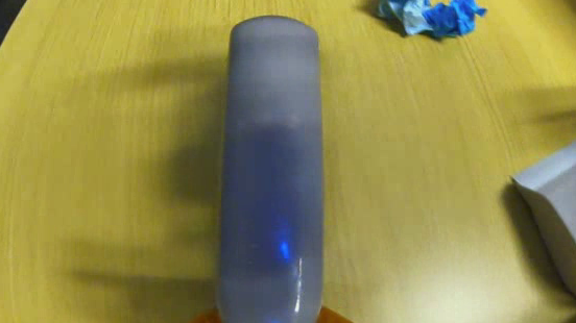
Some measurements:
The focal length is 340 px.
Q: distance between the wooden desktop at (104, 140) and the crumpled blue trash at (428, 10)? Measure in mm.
243 millimeters
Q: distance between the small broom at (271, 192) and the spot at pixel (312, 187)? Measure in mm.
15 millimeters
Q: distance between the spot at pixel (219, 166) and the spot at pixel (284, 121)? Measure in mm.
77 millimeters
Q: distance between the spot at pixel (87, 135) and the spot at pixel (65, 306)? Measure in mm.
125 millimeters
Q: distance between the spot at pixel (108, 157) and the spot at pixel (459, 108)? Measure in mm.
221 millimeters
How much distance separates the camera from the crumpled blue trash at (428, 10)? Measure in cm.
20.3 centimeters
